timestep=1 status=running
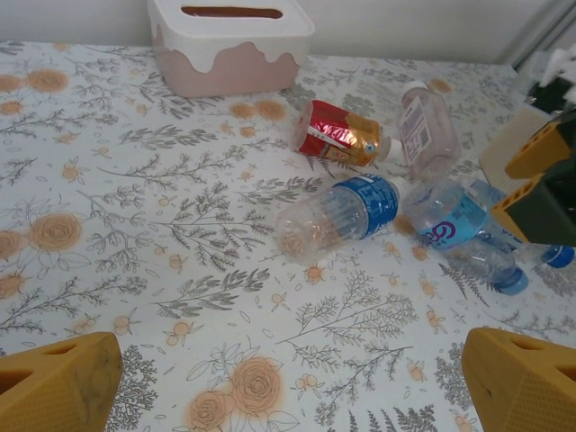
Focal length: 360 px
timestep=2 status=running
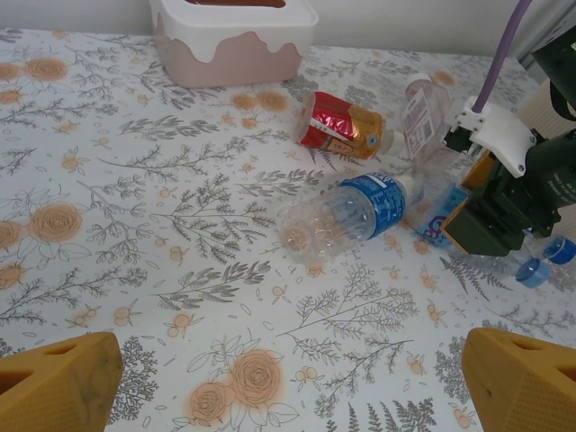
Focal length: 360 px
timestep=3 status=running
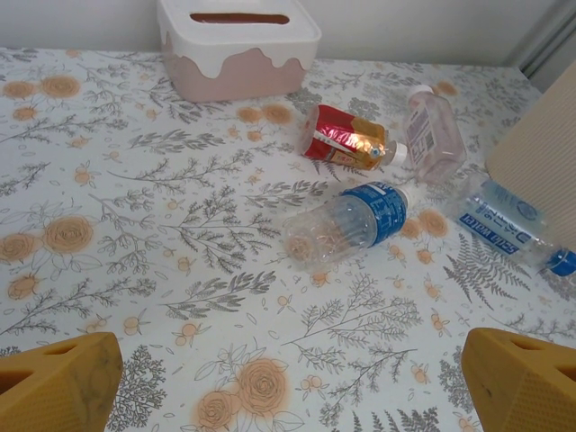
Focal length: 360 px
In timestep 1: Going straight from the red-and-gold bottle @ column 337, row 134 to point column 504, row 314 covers 28.0 centimeters.
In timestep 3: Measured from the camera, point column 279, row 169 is 43.3 centimeters away.
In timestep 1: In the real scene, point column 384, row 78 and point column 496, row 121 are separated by 22.1 centimeters, point to point.
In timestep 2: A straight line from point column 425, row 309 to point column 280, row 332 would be 16.1 centimeters long.
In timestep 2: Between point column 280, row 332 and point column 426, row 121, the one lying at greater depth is point column 426, row 121.
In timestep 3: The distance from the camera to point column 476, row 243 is 45.2 centimeters.
